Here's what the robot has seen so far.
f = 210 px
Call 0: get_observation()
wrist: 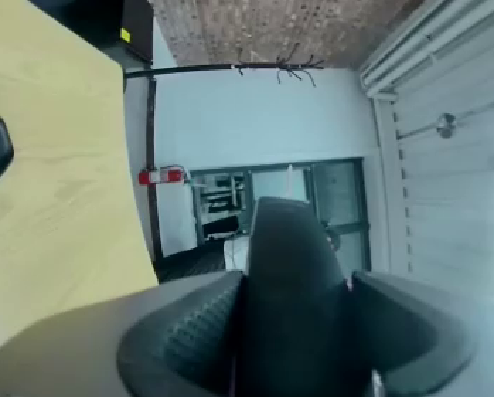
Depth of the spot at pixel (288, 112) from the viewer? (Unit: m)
2.21 metres.
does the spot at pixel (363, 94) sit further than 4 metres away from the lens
Nope.
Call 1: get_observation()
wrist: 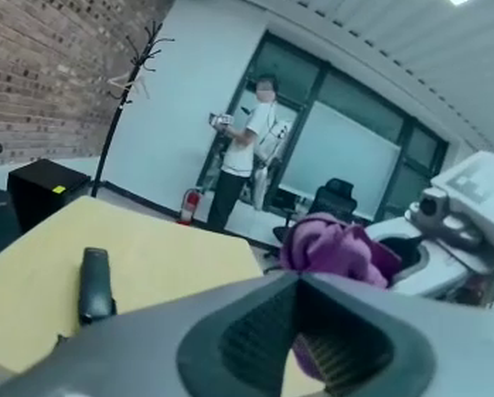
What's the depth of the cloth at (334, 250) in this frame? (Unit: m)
0.12 metres.
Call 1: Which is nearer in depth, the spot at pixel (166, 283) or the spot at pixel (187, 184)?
The spot at pixel (166, 283).
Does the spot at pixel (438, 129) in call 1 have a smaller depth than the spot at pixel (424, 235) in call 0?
Nope.
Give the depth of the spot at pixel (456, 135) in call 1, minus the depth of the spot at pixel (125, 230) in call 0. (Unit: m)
1.65 metres.
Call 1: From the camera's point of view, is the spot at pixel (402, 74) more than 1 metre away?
Yep.
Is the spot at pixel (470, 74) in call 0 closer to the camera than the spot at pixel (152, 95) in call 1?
Yep.
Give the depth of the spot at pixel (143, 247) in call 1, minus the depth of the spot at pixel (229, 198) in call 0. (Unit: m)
-1.99 metres.
